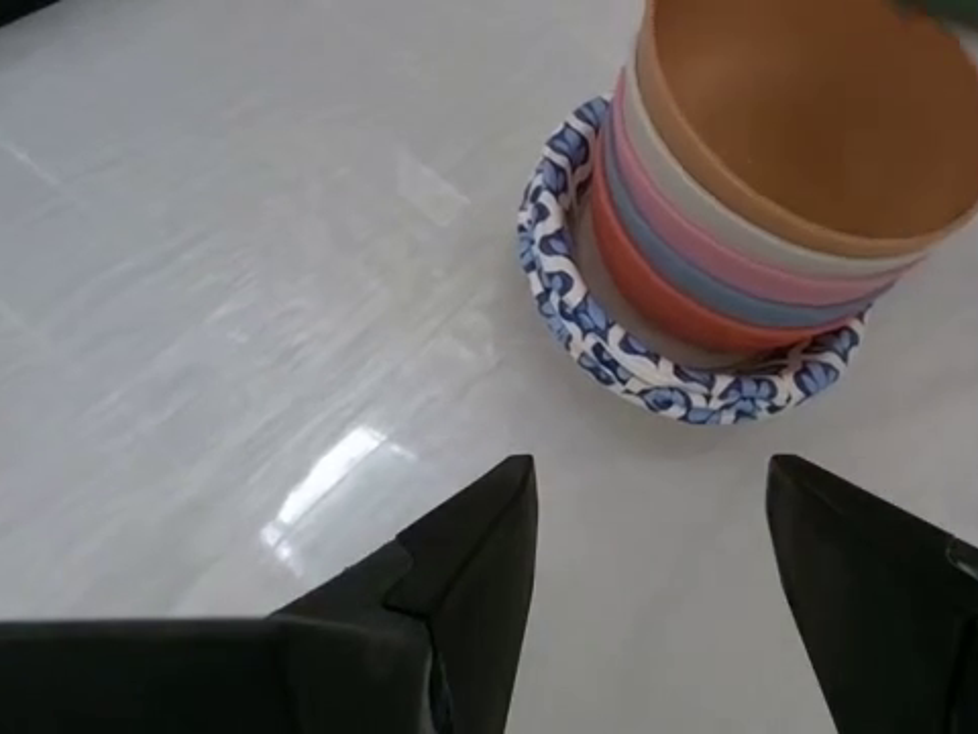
For it to be horizontally centred in the picture, the orange bowl @ column 818, row 100 would have to travel to the left.
Keeping the gripper fixed, to line up with it the blue-patterned bowl @ column 687, row 394 would have to be pushed in this view to the left.
the on-screen vertical direction for getting the orange bowl @ column 818, row 100 to the blue-patterned bowl @ column 687, row 394 is down
